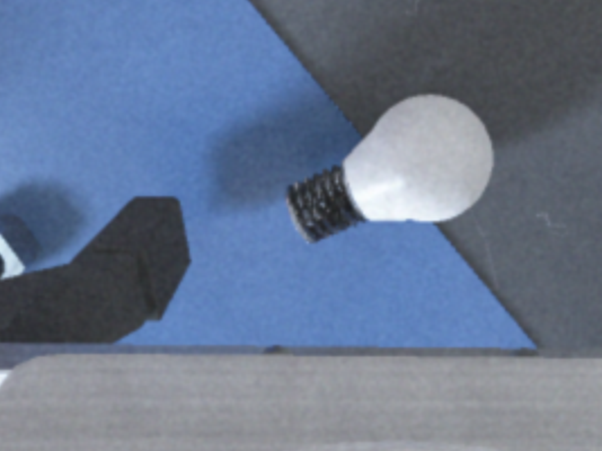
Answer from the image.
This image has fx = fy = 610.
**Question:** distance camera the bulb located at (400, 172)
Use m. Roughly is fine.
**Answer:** 0.11

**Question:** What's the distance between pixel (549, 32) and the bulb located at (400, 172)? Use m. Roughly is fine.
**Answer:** 0.05

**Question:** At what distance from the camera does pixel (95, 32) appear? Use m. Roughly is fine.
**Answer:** 0.13

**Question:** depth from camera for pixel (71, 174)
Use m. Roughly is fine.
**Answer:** 0.15

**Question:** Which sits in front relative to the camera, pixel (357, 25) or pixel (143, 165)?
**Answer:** pixel (357, 25)

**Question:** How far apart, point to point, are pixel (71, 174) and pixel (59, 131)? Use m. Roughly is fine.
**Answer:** 0.01

